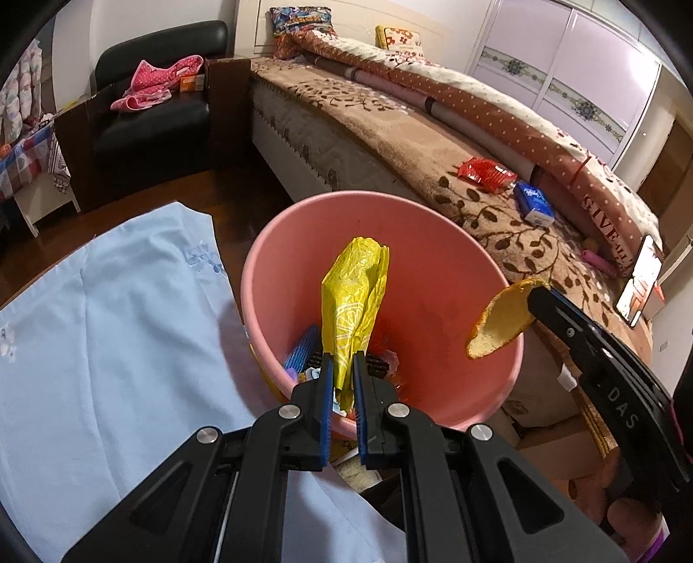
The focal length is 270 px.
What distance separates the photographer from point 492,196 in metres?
0.348

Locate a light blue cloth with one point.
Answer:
(108,325)

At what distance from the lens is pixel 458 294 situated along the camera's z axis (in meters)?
0.264

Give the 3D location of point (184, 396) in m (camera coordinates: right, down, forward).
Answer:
(-0.104, 0.067, 0.142)

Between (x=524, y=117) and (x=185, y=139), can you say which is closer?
(x=524, y=117)

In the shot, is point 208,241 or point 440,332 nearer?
point 208,241

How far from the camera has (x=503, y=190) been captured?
360 millimetres

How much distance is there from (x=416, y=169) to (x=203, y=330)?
0.379m

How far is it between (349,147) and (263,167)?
783 millimetres

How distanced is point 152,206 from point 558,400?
1380 mm

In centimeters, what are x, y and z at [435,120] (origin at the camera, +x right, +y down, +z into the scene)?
(22.9, -43.9, 54.3)

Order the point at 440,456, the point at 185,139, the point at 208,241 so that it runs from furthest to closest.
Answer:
the point at 185,139
the point at 208,241
the point at 440,456

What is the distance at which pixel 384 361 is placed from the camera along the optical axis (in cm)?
32.9

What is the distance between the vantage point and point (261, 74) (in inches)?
29.41

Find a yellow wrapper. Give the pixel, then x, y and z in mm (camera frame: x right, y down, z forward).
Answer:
(353, 299), at (4, 2, 132)

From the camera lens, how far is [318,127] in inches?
22.54

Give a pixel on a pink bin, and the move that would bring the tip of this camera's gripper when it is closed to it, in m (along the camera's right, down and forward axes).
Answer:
(433, 260), offset (0.094, -0.071, 0.141)

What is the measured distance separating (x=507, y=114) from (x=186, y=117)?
1.120m

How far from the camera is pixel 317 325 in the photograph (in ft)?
1.213

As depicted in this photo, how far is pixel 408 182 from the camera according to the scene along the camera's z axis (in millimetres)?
396

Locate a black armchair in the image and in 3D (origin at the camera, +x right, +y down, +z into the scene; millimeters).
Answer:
[151,108], at (-837, -806, 711)
